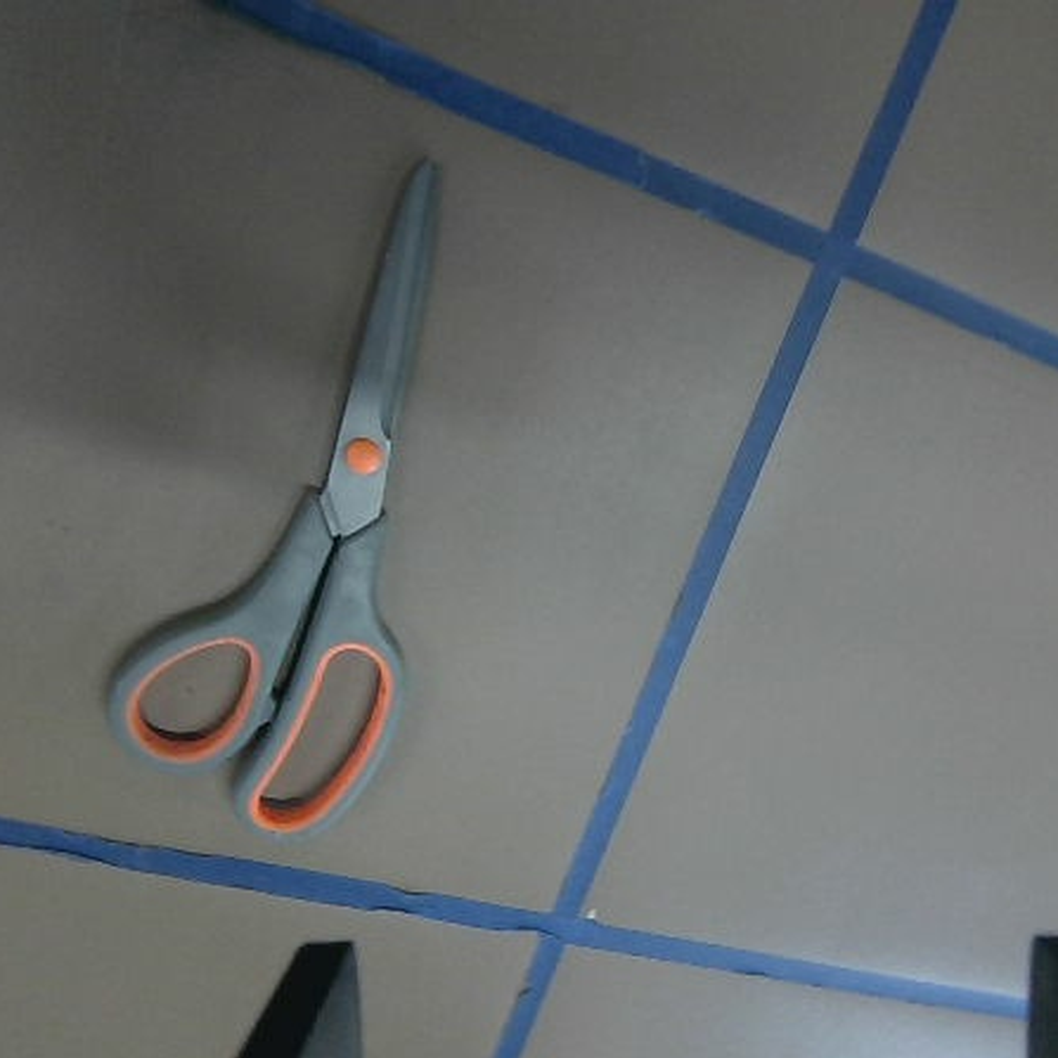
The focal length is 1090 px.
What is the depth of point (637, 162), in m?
0.305
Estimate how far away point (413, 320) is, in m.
0.303
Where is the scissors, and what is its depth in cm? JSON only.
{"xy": [306, 614], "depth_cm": 32.1}
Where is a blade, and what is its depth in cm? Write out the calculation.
Position in the image: (386, 360)
Opposite edges: (343, 535), (429, 161)
Span in pixels = sqrt((429 - 343)^2 + (535 - 161)^2) = 384 px
True span ≈ 10.5 cm
Distance from the camera = focal length * true span / span in pixels = 1090 * 10.5 / 384 = 29.8 cm
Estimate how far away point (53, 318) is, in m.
0.282
